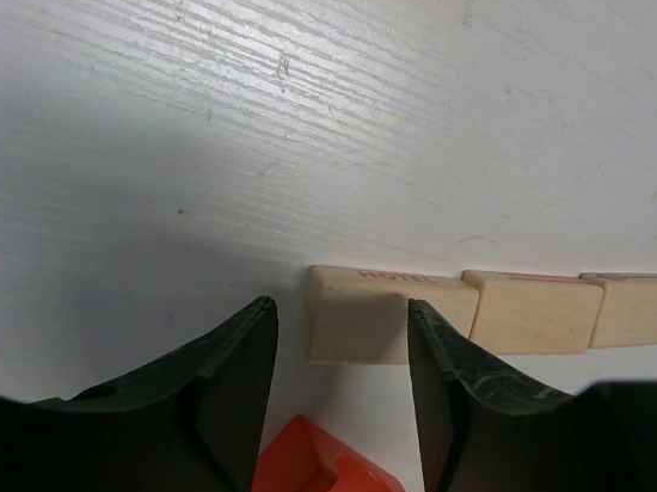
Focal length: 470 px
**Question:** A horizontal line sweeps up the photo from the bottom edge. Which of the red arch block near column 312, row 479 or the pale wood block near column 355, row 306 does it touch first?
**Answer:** the red arch block

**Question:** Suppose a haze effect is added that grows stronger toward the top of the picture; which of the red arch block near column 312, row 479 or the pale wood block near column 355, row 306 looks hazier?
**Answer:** the pale wood block

